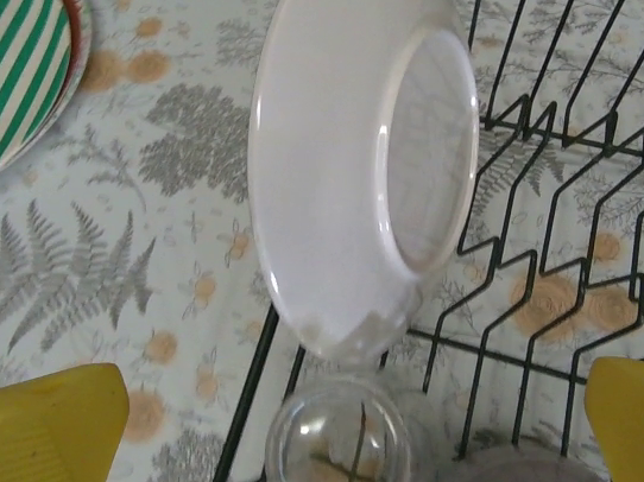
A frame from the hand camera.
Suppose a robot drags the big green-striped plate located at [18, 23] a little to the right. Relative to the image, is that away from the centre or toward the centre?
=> Toward the centre.
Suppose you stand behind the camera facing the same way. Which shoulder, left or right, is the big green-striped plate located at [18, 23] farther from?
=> Right.
